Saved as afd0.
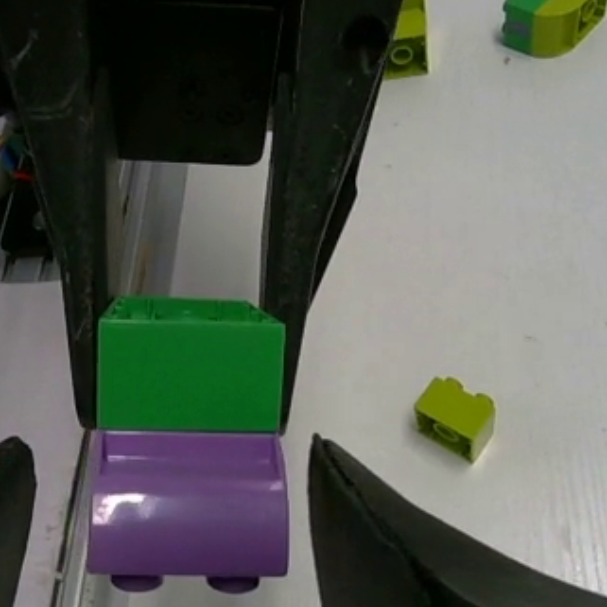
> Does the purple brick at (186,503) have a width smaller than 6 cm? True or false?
true
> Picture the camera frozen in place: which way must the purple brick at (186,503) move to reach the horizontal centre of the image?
right
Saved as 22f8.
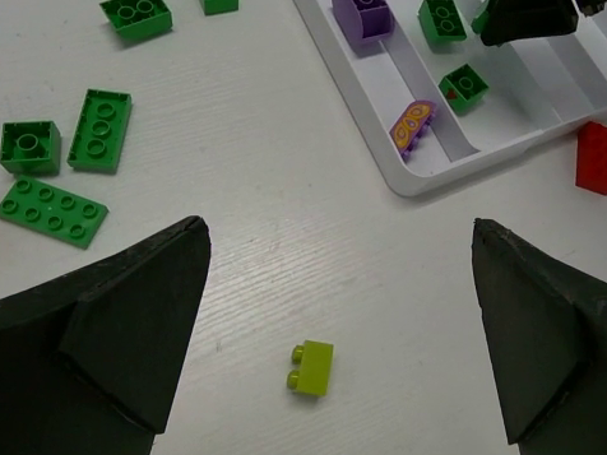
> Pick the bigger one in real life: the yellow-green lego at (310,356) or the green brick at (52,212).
the green brick
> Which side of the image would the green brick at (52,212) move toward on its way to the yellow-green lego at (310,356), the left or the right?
right
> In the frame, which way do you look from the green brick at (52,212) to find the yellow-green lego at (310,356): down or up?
down
